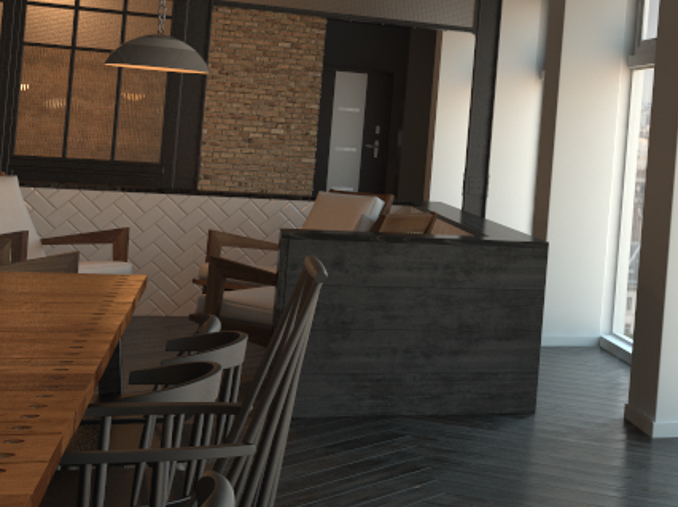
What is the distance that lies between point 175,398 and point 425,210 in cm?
599

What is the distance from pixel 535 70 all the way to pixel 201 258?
323 cm

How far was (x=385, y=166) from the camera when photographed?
59.1 feet

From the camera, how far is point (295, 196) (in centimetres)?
993

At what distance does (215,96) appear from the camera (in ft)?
50.3

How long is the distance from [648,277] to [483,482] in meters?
1.48

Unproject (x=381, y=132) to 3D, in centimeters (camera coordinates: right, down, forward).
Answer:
(48, -151, 1798)

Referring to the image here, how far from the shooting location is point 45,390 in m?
2.82

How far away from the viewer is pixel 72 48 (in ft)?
37.8

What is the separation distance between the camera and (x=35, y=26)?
11502mm

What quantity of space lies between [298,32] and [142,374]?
12013mm

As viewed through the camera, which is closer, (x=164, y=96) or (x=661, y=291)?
(x=661, y=291)

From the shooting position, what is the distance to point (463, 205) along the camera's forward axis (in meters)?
10.7

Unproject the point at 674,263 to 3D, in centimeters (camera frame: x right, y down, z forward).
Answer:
(141, 7, 601)

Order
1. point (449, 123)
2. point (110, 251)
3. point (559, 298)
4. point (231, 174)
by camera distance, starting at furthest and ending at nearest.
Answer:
point (231, 174), point (449, 123), point (110, 251), point (559, 298)

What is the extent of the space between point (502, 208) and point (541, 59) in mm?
1309

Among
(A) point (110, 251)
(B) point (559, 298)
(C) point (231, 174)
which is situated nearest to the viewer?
(B) point (559, 298)

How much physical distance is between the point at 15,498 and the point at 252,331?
5167mm

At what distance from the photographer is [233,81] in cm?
1532

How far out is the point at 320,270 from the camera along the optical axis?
8.88 feet

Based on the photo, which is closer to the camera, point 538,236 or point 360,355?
point 360,355

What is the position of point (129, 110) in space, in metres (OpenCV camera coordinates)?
(-1.47, -1.11, 11.60)
